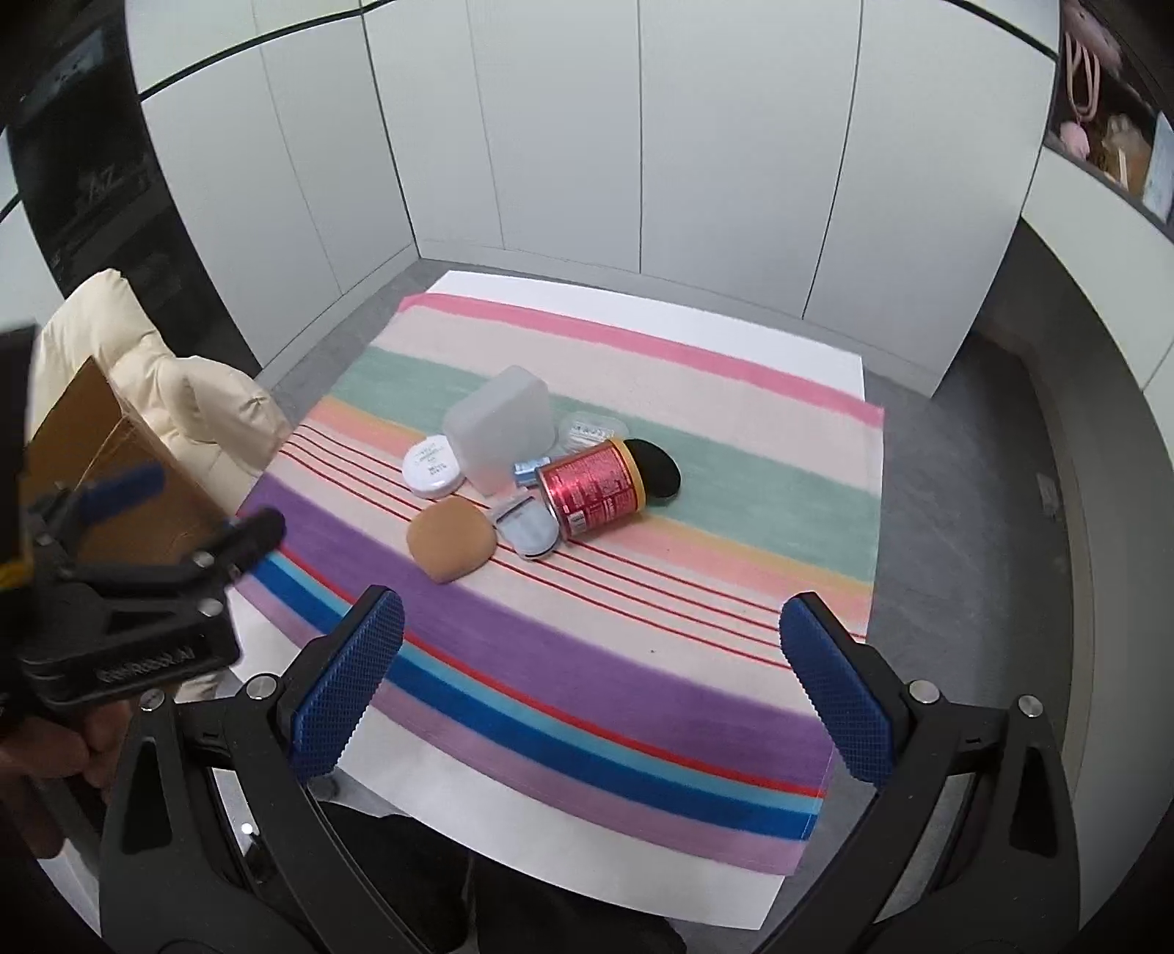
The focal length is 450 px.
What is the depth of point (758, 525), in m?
0.327
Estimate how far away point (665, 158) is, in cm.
89.4
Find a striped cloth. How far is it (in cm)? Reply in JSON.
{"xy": [617, 677], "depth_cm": 26.8}
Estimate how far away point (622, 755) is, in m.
0.237
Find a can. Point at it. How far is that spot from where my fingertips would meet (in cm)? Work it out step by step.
Where the fingertips would meet: at (593, 587), depth ≈ 12.9 cm
Can: at (593, 488), depth ≈ 29.6 cm
Forward = object depth − fingertip depth = 29.6 − 12.9 = 16.7 cm
Right of the fingertips ≈ 0.1 cm
Down from the fingertips ≈ -2.0 cm
Total distance = √(forward² + right² + down²) = √(16.7² + 0.1² + (-2.0)²) = 16.8 cm
